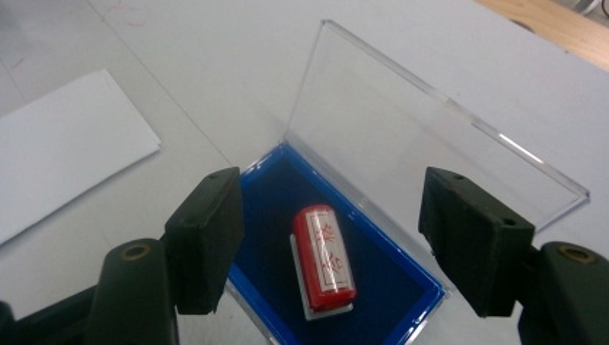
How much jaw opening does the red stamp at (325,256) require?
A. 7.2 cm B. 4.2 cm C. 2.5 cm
C
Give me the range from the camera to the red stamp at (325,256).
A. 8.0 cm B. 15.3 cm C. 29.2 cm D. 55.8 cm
B
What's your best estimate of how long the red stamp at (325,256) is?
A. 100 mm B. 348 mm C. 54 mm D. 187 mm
C
